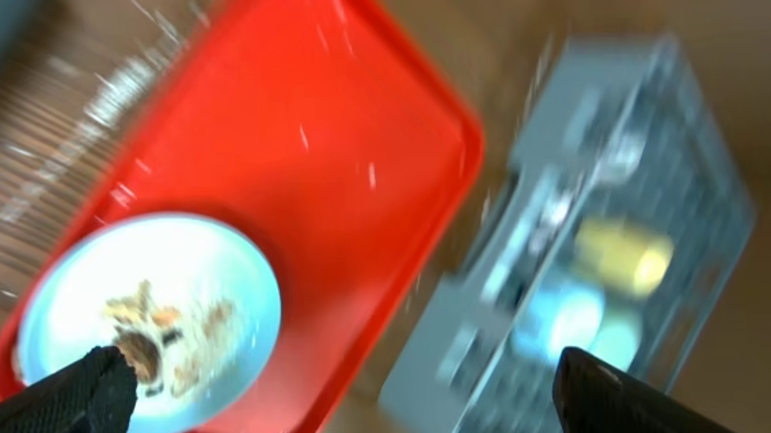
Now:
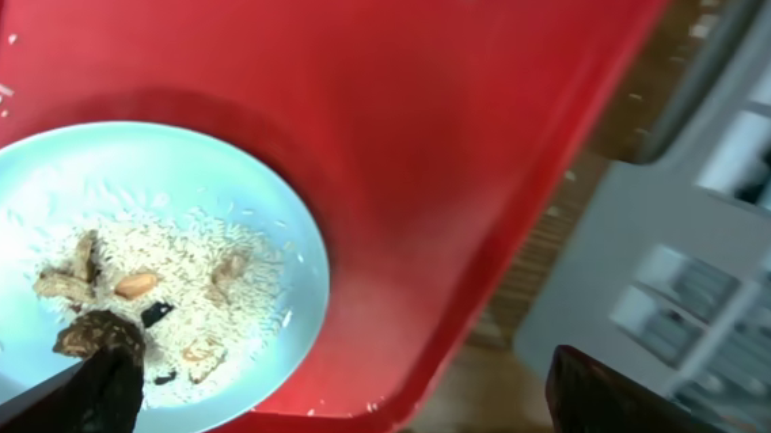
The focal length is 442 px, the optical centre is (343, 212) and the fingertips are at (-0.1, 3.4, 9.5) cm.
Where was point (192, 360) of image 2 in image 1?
[178, 378]
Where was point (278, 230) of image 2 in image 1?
[254, 295]
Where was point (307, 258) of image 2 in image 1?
[266, 316]
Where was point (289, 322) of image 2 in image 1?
[243, 362]
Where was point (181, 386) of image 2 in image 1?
[164, 398]
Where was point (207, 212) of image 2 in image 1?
[216, 278]
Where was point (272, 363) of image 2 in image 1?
[224, 391]
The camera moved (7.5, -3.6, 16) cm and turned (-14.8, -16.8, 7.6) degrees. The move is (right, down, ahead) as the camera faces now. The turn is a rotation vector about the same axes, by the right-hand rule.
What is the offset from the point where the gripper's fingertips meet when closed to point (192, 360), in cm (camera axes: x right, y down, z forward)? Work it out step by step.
Same point in image 1: (178, 378)
Lens distortion: small
Without the rotation = (178, 378) rotated by (14.8, 16.8, -7.6) degrees = (334, 261)
Shift in x = 334 − 192 = 142 px
Pixels from centre = 334 − 343 = -9 px
Depth = (focal length × move right − pixels from centre × move ahead) / shift = (442 × 7.5 − (-9) × 16) / 142 = (3315 − (-144)) / 142 = 3459 / 142 = 24.4 cm
Right of the camera = (x − centre x) × depth / focal length = (192 − 343) × 24.4 / 442 = -8.3 cm
Down from the camera = (y − centre y) × depth / focal length = (360 − 212) × 24.4 / 442 = 8.2 cm
Offset = (right, down, depth) − fingertips = (-8.3, 8.2, 24.4) − (-0.1, 3.4, 9.5) = (-8.2, 4.8, 14.9) cm
Between the fingers? no
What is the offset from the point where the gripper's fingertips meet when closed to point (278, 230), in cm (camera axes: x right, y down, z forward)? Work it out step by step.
Same point in image 1: (254, 295)
Lens distortion: small
Without the rotation = (254, 295) rotated by (14.8, 16.8, -7.6) degrees = (389, 181)
Shift in x = 389 − 278 = 111 px
Pixels from centre = 389 − 343 = 46 px
Depth = (focal length × move right − pixels from centre × move ahead) / shift = (442 × 7.5 − 46 × 16) / 111 = (3315 − 736) / 111 = 2579 / 111 = 23.2 cm
Right of the camera = (x − centre x) × depth / focal length = (278 − 343) × 23.2 / 442 = -3.4 cm
Down from the camera = (y − centre y) × depth / focal length = (230 − 212) × 23.2 / 442 = 0.9 cm
Offset = (right, down, depth) − fingertips = (-3.4, 0.9, 23.2) − (-0.1, 3.4, 9.5) = (-3.3, -2.5, 13.7) cm
Between the fingers? no
